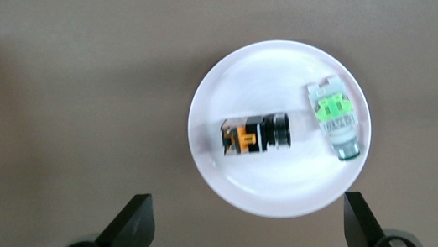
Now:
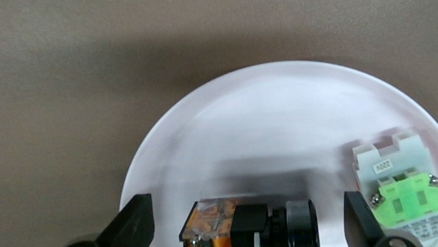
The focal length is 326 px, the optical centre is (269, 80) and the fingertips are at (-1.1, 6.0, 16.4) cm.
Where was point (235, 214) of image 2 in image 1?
[247, 119]
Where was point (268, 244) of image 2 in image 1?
[264, 129]
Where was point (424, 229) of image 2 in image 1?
[341, 122]
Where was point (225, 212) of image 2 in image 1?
[242, 119]
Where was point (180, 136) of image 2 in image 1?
[217, 85]
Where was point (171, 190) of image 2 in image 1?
[213, 114]
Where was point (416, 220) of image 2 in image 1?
[337, 117]
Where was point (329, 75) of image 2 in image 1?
[294, 48]
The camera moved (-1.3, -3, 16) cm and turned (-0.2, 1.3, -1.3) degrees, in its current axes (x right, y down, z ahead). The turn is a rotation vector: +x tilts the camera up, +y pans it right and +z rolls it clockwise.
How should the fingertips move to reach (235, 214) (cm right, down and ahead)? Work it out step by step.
Same point in image 1: (247, 119)
Lens distortion: small
Without the rotation = (247, 119) rotated by (0.2, -1.3, 1.3) degrees = (239, 117)
Shift in y = 117 - 214 = -97 px
Pixels from centre = 117 - 80 = 37 px
Depth = (focal length × move down - pixels from centre × move ahead) / shift = (326 × (-3) - 37 × 16) / (-97) = (-978 - 592) / (-97) = -1570 / (-97) = 16.2 cm
Right of the camera = (x - centre x) × depth / focal length = (235 - 269) × 16.2 / 326 = -1.7 cm
Down from the camera = (y - centre y) × depth / focal length = (214 - 80) × 16.2 / 326 = 6.7 cm
From the fingertips = (right, down, depth) - fingertips = (-1.7, 6.7, 16.2) - (-1.1, 6.0, 16.4) = (-0.6, 0.7, -0.2) cm
Between the fingers? yes
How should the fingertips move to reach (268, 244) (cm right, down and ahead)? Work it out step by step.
Same point in image 1: (264, 129)
Lens distortion: small
Without the rotation = (264, 129) rotated by (0.2, -1.3, 1.3) degrees = (256, 128)
Shift in y = 128 - 244 = -116 px
Pixels from centre = 128 - 80 = 48 px
Depth = (focal length × move down - pixels from centre × move ahead) / shift = (326 × (-3) - 48 × 16) / (-116) = (-978 - 768) / (-116) = -1746 / (-116) = 15.1 cm
Right of the camera = (x - centre x) × depth / focal length = (268 - 269) × 15.1 / 326 = 0.0 cm
Down from the camera = (y - centre y) × depth / focal length = (244 - 80) × 15.1 / 326 = 7.6 cm
From the fingertips = (right, down, depth) - fingertips = (0.0, 7.6, 15.1) - (-1.1, 6.0, 16.4) = (1.1, 1.6, -1.3) cm
Between the fingers? maybe
